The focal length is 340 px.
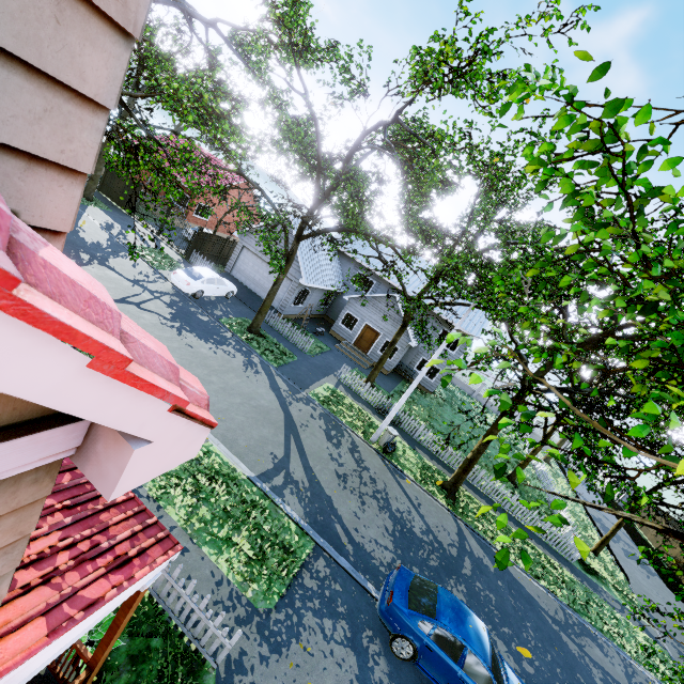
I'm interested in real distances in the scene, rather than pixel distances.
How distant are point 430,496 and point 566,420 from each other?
1550 centimetres

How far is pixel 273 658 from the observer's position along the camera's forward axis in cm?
683

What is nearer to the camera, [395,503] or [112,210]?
[395,503]

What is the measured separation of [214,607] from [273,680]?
1.72 m

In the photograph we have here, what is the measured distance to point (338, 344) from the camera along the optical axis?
1065 inches

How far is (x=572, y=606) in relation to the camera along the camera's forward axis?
14.4 meters

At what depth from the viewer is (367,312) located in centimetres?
2770

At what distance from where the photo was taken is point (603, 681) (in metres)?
11.7

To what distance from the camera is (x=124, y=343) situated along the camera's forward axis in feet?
3.73

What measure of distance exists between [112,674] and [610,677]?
16.1 metres

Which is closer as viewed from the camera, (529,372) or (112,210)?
(529,372)

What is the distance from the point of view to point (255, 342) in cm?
1961

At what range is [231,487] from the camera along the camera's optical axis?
996cm

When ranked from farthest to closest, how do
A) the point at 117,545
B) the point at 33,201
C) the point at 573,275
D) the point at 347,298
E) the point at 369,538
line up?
1. the point at 347,298
2. the point at 369,538
3. the point at 117,545
4. the point at 573,275
5. the point at 33,201

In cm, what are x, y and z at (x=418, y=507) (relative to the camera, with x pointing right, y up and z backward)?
(325, -702, -1453)

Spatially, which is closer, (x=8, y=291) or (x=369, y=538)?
(x=8, y=291)

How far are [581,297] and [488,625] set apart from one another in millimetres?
12611

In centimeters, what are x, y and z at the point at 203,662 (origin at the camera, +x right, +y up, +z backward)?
(-249, -577, -616)

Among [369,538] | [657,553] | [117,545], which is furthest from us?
[369,538]

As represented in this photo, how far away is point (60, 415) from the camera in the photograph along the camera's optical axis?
4.25 ft

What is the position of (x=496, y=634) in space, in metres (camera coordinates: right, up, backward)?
(4.89, -9.26, -10.84)

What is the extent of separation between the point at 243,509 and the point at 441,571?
749cm

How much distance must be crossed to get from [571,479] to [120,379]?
2392 millimetres
